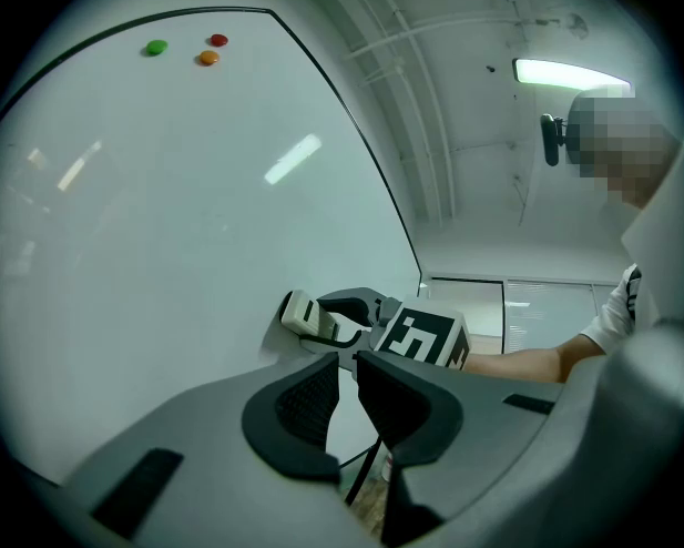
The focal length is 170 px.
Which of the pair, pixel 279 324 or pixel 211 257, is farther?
pixel 279 324

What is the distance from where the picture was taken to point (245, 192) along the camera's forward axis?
0.553 ft

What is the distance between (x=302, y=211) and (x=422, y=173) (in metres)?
2.06

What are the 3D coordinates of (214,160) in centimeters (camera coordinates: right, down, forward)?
(-13.9, -12.4, 13.5)

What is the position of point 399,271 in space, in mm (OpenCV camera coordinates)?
(201, -10, 569)

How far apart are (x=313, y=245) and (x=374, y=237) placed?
20.8 cm

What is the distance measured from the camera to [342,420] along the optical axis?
31.7cm

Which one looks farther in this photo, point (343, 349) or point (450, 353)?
point (343, 349)

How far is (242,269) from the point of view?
0.17 metres

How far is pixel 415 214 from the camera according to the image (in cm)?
237.6

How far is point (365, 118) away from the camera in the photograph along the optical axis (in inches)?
41.93

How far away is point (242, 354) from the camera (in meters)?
0.17

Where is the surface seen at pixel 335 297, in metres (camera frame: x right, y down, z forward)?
(-0.010, 0.035, 0.241)

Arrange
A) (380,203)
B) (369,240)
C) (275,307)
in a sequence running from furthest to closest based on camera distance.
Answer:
(380,203) > (369,240) > (275,307)

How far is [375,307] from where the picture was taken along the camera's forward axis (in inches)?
8.28

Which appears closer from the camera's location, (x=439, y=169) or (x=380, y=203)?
(x=380, y=203)

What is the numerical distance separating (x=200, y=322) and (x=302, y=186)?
0.725ft

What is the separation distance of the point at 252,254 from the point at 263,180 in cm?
9.6

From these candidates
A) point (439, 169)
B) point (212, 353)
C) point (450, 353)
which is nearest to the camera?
point (450, 353)

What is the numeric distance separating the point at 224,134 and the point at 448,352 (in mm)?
307

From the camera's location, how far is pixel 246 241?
0.17 metres

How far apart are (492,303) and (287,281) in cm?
243.5

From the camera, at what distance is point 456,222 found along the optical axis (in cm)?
205.5
